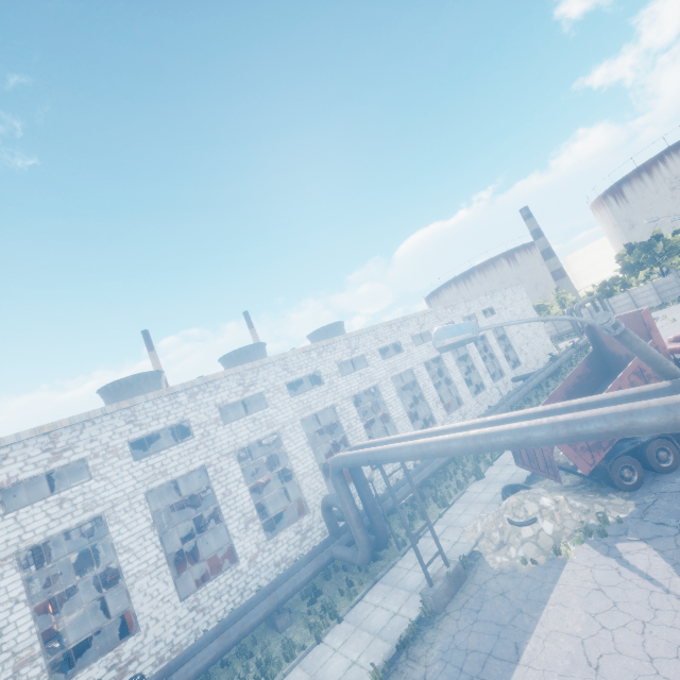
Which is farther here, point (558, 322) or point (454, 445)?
point (558, 322)

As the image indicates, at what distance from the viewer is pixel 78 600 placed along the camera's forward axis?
85.9 feet

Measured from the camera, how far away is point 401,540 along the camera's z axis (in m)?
16.2

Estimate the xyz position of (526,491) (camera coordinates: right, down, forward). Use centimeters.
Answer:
(749, 608, 1366)

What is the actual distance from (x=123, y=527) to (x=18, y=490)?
767 inches

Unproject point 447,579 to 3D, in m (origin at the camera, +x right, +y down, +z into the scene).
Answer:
(3.59, 7.98, 11.32)

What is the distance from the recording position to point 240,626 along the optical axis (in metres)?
12.6

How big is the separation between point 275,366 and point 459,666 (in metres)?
16.6

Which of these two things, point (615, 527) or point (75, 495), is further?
point (75, 495)

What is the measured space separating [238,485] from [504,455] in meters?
15.8

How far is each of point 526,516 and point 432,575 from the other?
13.4ft

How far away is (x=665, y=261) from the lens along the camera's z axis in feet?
162

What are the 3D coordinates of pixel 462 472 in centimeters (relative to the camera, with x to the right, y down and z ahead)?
(761, 821, 2109)

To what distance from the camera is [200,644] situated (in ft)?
41.2

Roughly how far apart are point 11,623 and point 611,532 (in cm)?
2122

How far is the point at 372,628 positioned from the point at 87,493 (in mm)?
12916

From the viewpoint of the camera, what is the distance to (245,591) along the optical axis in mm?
16797

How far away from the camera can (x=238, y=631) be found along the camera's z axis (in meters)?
12.4

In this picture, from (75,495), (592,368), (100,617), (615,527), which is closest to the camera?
(615,527)

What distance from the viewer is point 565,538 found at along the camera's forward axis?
11562mm

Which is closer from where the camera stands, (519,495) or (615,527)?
(615,527)

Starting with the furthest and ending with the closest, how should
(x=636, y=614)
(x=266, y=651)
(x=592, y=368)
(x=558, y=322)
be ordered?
(x=558, y=322)
(x=592, y=368)
(x=266, y=651)
(x=636, y=614)

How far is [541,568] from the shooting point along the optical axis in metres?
10.8
